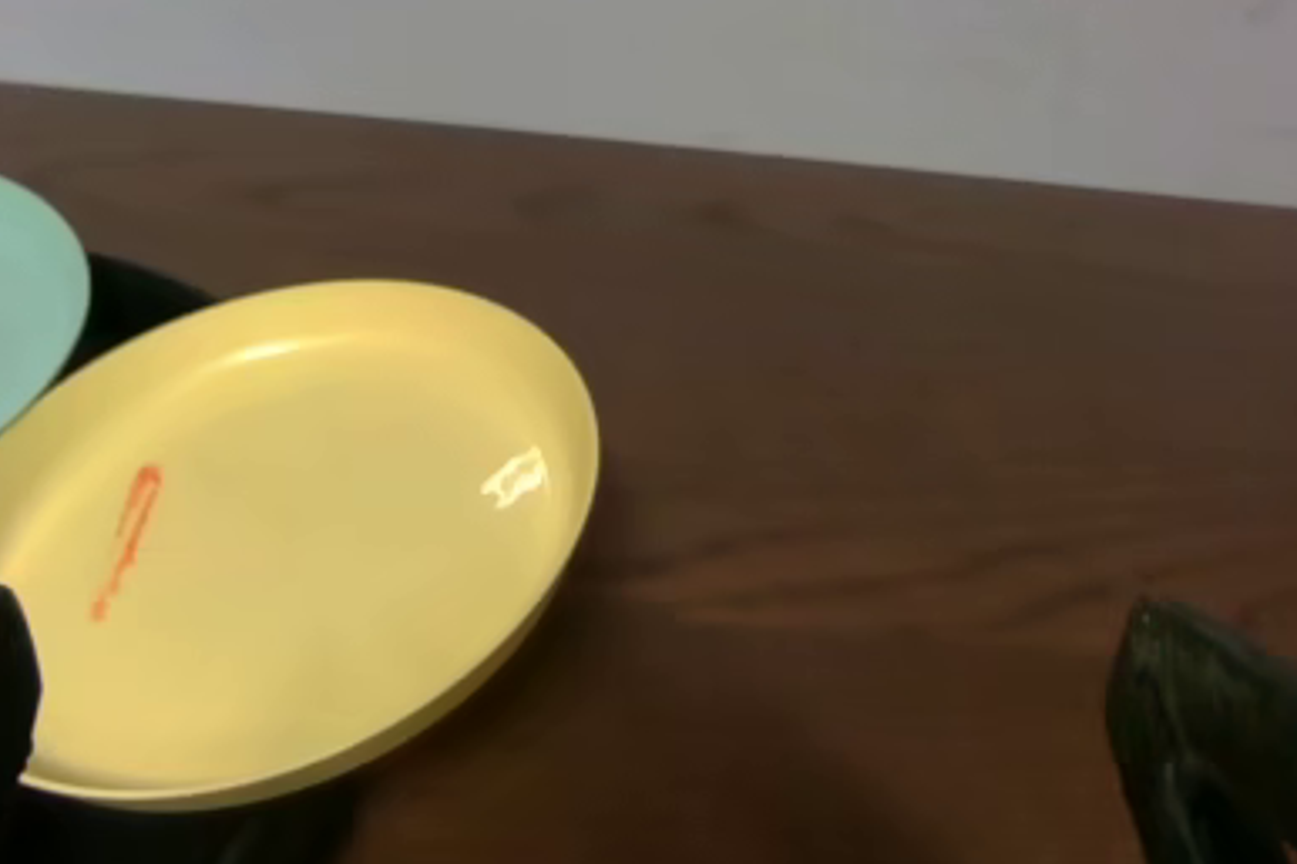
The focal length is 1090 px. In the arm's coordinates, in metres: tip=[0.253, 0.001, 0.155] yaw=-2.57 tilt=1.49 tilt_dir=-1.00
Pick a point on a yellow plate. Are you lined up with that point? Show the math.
Yellow plate: at (283, 529)
Going straight down, the gripper lands: below the image
Error right in the image ~ -0.073 m
Error up in the image ~ 0.177 m
Image right, in the arm's axes = (cos(yaw), sin(yaw)) = (cos(-2.57), sin(-2.57)) = (-0.841, -0.541)
Image up, in the arm's axes = (-sin(yaw), cos(yaw)) = (0.541, -0.841)
Move = error right * image right + error up * image up = -0.073 * (-0.841, -0.541) + 0.177 * (0.541, -0.841) = (0.157, -0.109) m
Goal = tip + move = (0.253, 0.001) + (0.157, -0.109) = (0.410, -0.108) m
Length of the move = sqrt(0.157**2 + (-0.109)**2) = 0.191 m
Lined up (within 0.02 m)? 0.191 >= 0.02, so no
